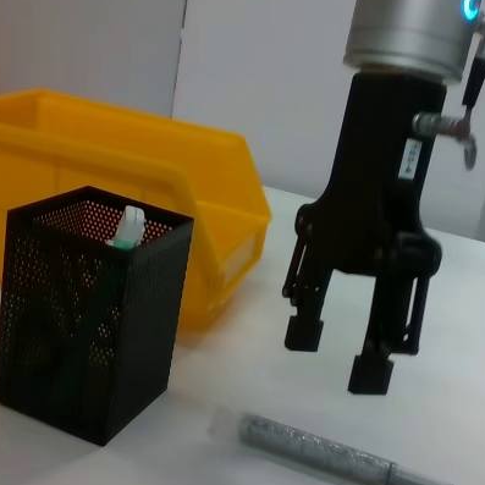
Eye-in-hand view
the pen holder distance to camera:
36.4 centimetres.
the pen holder span across:
9.7 centimetres.
